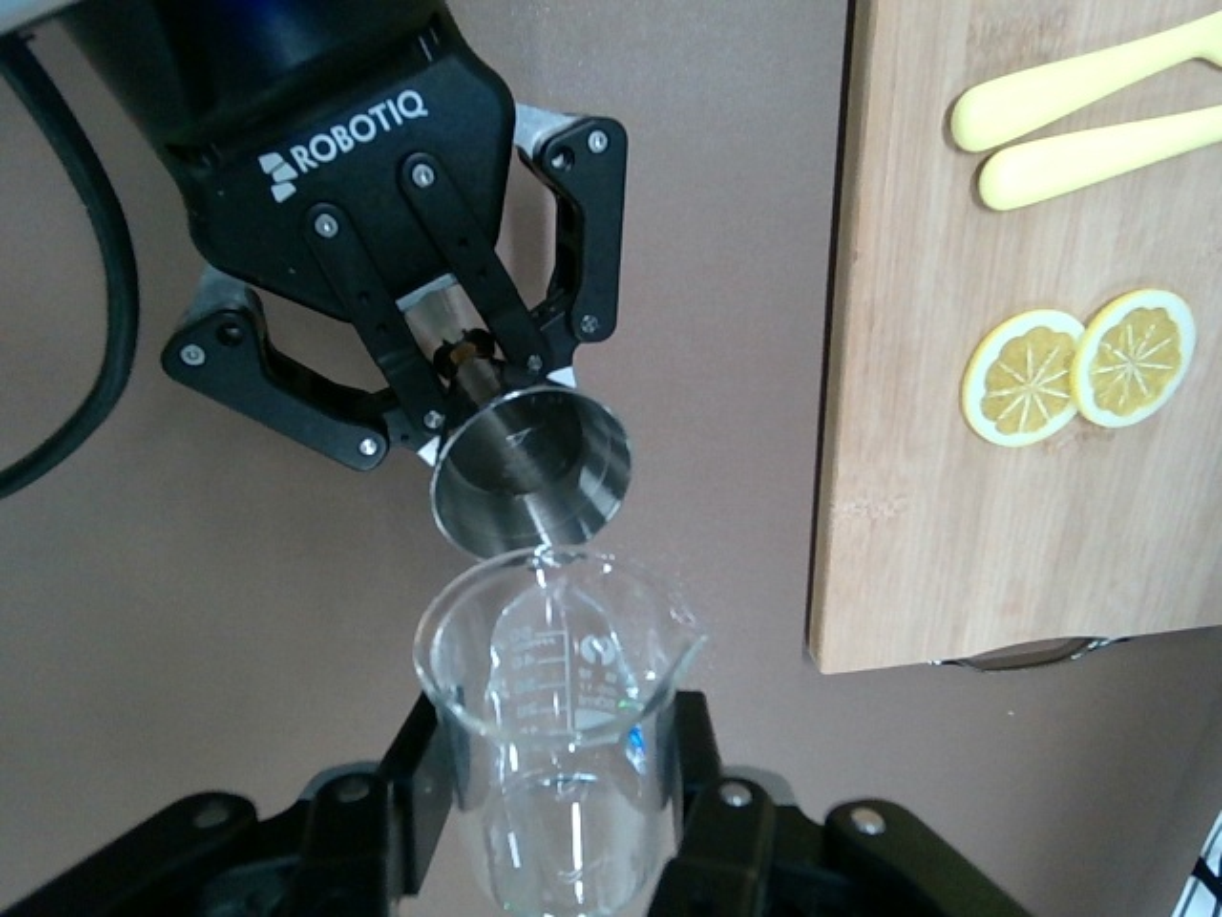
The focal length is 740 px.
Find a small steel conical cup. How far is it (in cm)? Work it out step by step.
Position in the image: (529, 467)
Endpoints: (431, 483), (630, 453)
Size in pixels = sqrt((630 - 431)**2 + (483 - 453)**2) = 201 px
Physical size ~ 4.7 cm
Depth = focal length * physical size / size in pixels = 740 * 4.7 / 201 = 17.3 cm
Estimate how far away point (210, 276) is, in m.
0.173
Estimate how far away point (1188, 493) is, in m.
0.346
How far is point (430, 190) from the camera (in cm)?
16.1
